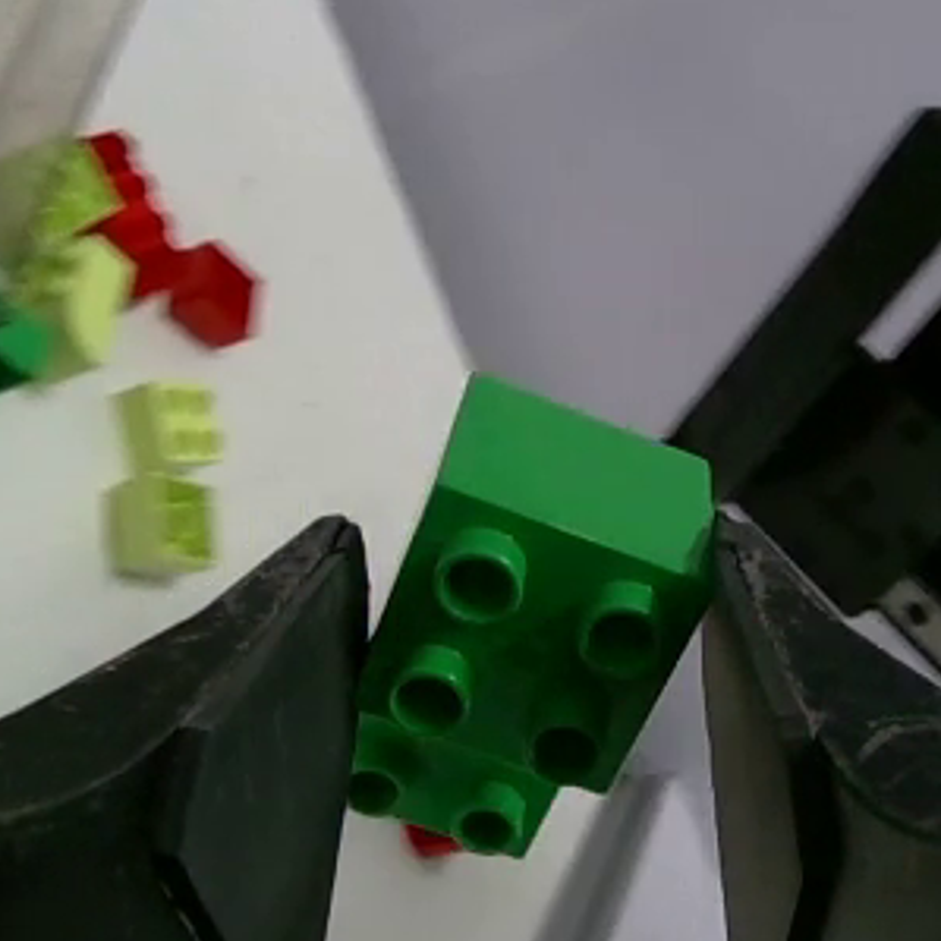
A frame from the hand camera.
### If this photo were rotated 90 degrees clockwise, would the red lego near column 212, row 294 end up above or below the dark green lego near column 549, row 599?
above

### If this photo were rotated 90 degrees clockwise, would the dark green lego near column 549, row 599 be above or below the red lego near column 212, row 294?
below

